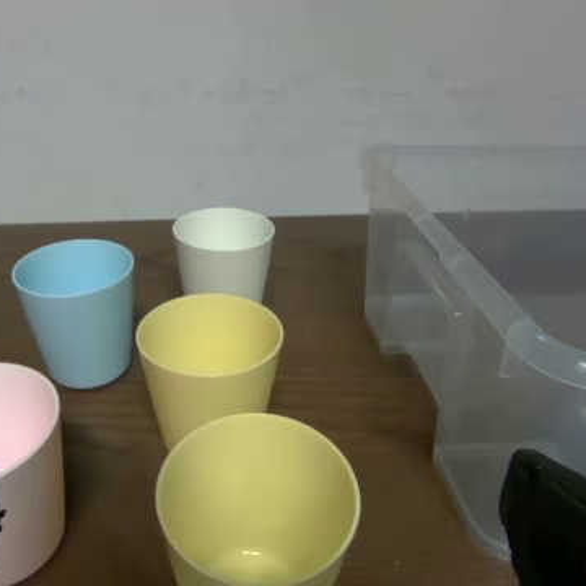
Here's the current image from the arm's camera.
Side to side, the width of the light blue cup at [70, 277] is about 0.066 metres.
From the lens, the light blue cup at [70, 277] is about 0.363 metres away.
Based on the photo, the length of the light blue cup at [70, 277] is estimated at 0.098 metres.
